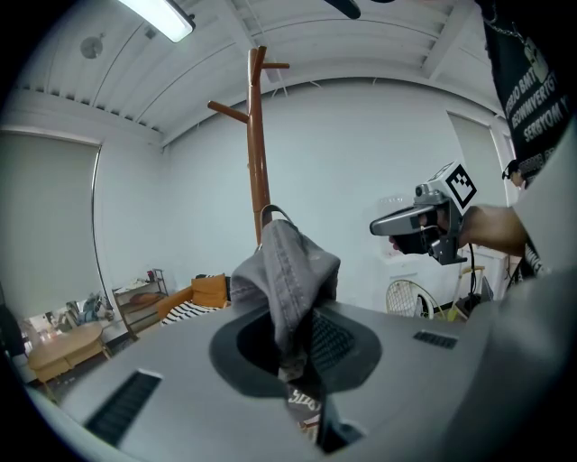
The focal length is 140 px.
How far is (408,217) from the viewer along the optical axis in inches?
6.46

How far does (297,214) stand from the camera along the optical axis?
4.118 ft

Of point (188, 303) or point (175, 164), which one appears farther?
point (175, 164)

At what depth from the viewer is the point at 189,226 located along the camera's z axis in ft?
5.161

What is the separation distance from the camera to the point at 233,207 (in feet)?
4.632

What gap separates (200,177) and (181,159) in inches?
23.99

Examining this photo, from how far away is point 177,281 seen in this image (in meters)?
1.681

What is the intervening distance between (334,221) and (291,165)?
67.0 cm

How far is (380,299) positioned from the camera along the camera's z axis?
1.052 metres

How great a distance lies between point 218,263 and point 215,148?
1.433m

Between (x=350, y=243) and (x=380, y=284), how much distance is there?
46.3 centimetres

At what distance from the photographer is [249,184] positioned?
1.354 metres

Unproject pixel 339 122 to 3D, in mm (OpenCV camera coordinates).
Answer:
(498, -1091, 1109)

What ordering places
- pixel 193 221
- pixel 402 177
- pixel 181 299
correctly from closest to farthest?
1. pixel 402 177
2. pixel 181 299
3. pixel 193 221

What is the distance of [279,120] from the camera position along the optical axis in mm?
1241

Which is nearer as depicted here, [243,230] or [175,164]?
[243,230]

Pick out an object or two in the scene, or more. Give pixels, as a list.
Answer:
- cap (287, 270)

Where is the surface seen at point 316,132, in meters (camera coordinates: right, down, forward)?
(0.268, -0.980, 1.167)
